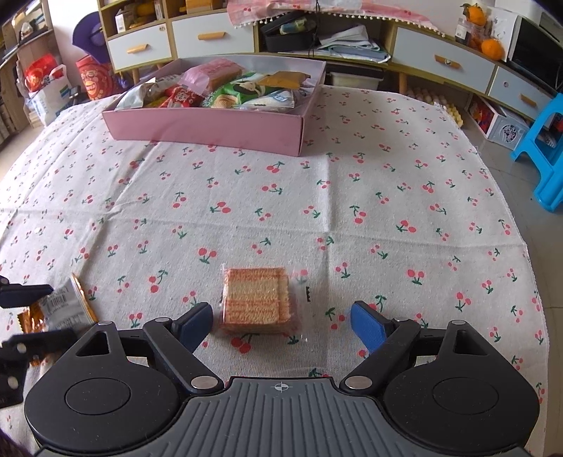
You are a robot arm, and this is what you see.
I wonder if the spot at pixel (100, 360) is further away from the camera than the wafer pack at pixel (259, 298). no
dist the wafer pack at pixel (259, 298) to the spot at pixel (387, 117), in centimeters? roughly 29.1 centimeters
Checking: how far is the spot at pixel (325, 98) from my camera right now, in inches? roughly 12.5 inches
